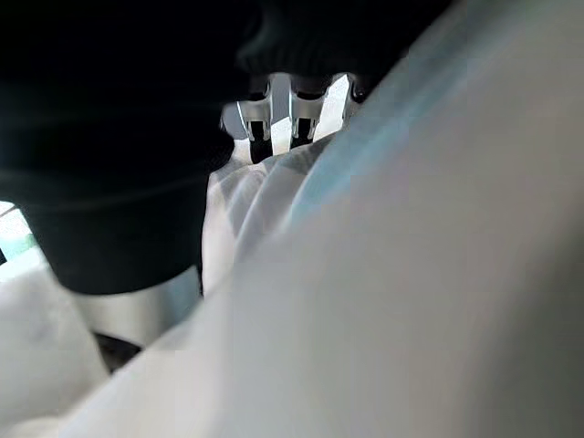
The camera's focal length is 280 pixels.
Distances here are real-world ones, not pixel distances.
Question: How far does pixel (443, 116) sit from pixel (436, 256)?
Answer: about 0.053 metres

Question: I'd like to know the distance between pixel (97, 281) and pixel (529, 140).
Answer: about 0.149 metres

Question: From the camera, how far is pixel (443, 116)?
Answer: about 0.096 metres

Question: Less than 0.2 metres from the camera: is that where pixel (329, 325) is? Yes or no?
Answer: yes

Question: Estimate depth: pixel (355, 188).
Answer: about 0.086 metres

Question: What's the 3D distance pixel (329, 325) to pixel (355, 188)?
Answer: about 0.042 metres

Question: What depth would a depth sensor at the camera report for pixel (529, 140)?
Answer: about 0.092 metres

